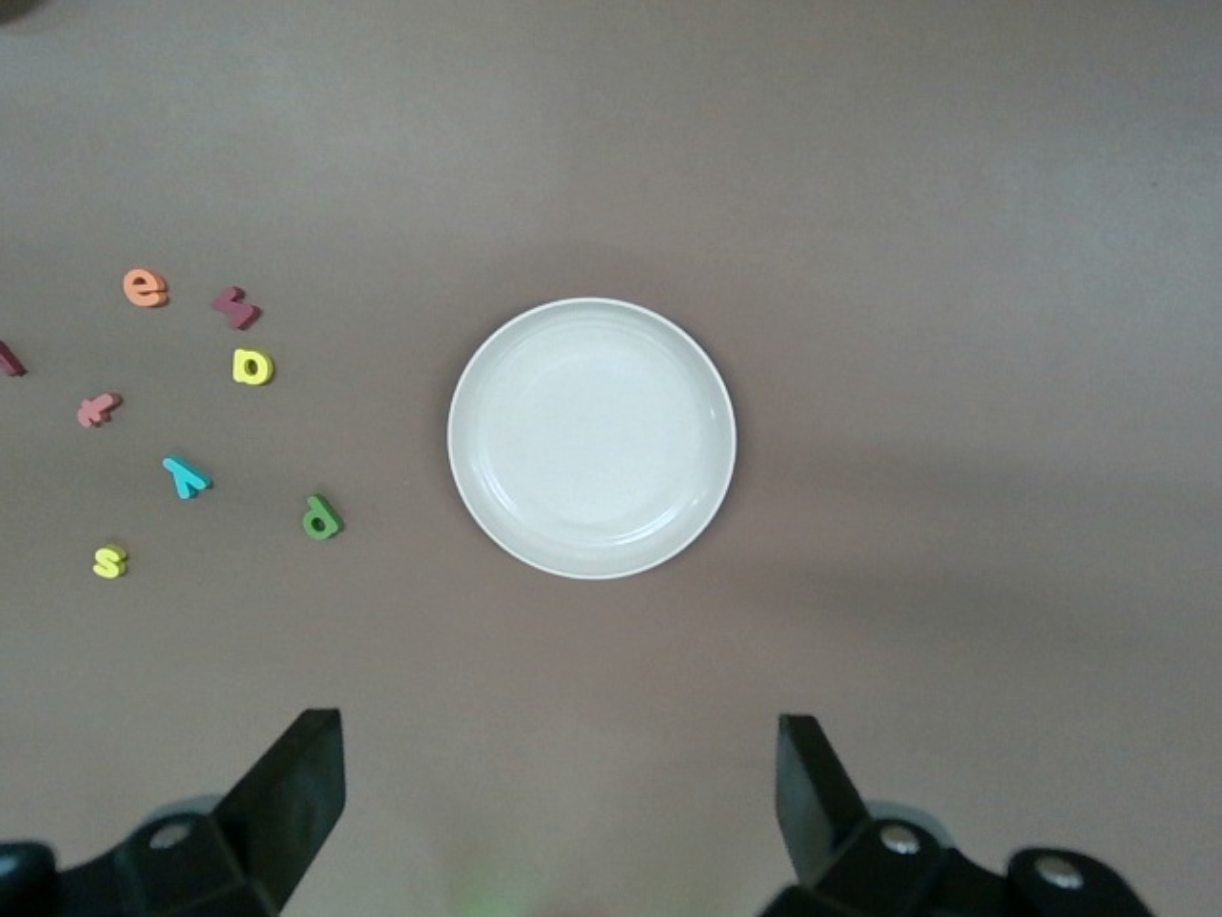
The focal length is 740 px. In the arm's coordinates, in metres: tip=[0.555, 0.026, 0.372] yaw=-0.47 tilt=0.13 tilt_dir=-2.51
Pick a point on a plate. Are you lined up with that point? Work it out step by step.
Plate: pixel (592, 415)
Where the gripper would land: (626, 424)
Error right in the picture ≈ -0.024 m
Error up in the picture ≈ 0.007 m
Picture right, in the arm's axes = (cos(yaw), sin(yaw)) = (cos(-0.47), sin(-0.47)) = (0.892, -0.453)
Picture up, in the arm's axes = (-sin(yaw), cos(yaw)) = (0.453, 0.892)
Move = error right · picture right + error up · picture up = -0.024 · (0.892, -0.453) + 0.007 · (0.453, 0.892) = (-0.018, 0.017) m
New position = tip + move = (0.555, 0.026) + (-0.018, 0.017) = (0.537, 0.043) m
Distance to move = √((-0.018)² + 0.017²) = 0.025 m
Lined up (within 0.02 m)? 0.025 ≥ 0.02, so no
